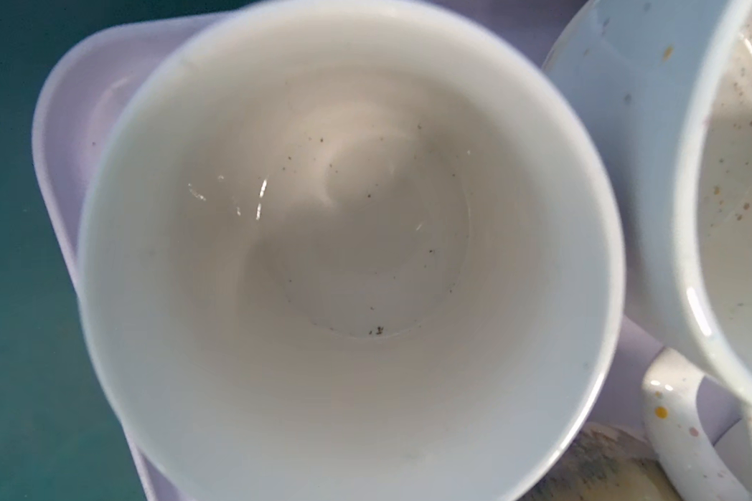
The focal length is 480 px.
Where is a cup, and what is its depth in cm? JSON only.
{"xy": [353, 245], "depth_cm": 15.0}
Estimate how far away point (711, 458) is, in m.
0.12
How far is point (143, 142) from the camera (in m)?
0.07
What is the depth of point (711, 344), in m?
0.07
